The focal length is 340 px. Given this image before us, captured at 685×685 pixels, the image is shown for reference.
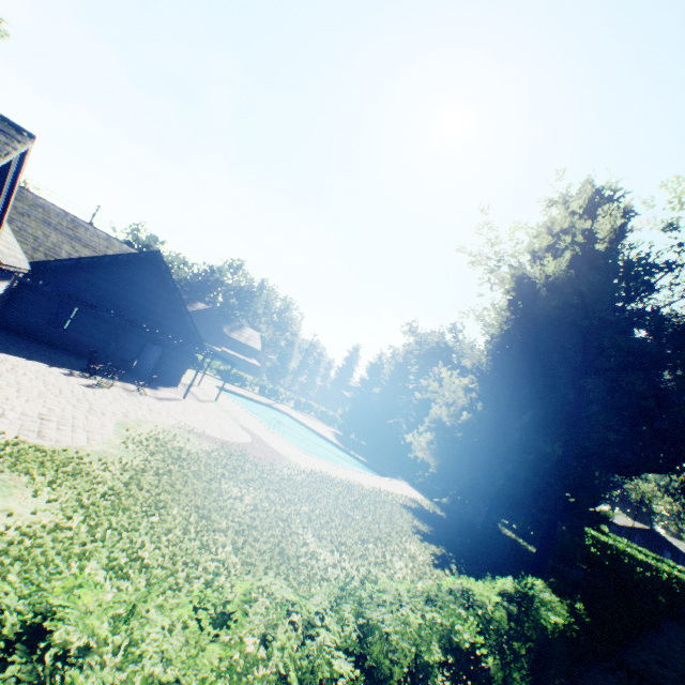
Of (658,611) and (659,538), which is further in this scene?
(659,538)

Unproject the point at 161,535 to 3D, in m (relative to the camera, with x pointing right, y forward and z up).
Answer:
(-3.58, 6.77, -3.82)

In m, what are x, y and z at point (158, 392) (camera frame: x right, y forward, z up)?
(-10.77, 20.09, -2.92)

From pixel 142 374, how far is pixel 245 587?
22.3m

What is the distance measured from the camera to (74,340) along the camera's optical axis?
66.3 feet

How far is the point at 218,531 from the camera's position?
7938 mm

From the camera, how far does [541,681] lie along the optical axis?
6676mm

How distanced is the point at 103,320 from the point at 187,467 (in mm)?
15182

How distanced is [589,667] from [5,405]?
1791 centimetres

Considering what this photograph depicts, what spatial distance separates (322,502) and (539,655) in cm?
778

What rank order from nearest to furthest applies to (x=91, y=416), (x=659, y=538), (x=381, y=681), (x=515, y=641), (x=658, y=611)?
(x=381, y=681)
(x=515, y=641)
(x=91, y=416)
(x=658, y=611)
(x=659, y=538)

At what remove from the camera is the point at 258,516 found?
9.66m

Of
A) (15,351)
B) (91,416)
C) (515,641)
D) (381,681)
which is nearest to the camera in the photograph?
(381,681)

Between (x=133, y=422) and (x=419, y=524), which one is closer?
(x=133, y=422)

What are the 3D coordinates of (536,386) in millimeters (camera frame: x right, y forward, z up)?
(11530, 20328, -2636)

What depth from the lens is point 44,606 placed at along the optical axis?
2467 mm

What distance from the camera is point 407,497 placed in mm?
22203

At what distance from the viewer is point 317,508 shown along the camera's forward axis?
40.4 feet

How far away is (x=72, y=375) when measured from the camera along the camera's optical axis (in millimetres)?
15484

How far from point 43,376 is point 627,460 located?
1840 inches

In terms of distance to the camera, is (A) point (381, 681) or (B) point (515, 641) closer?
(A) point (381, 681)

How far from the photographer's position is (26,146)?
5.43m

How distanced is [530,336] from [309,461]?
50.4 feet
